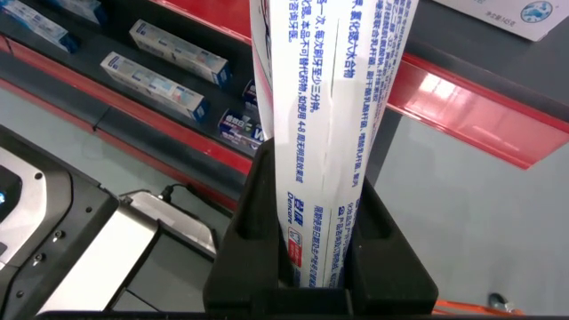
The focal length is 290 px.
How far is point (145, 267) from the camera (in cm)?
25.5
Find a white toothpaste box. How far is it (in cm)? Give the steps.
Pixel: (155, 85)
Edges: (103, 60), (206, 111)
Span in the image = √((206 - 103)² + (111 - 60)²) = 115 px
Real span ≈ 24.3 cm
Depth = focal length · real span / span in the image = 290 · 24.3 / 115 = 61.3 cm
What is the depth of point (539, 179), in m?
1.119
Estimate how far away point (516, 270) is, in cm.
105.1
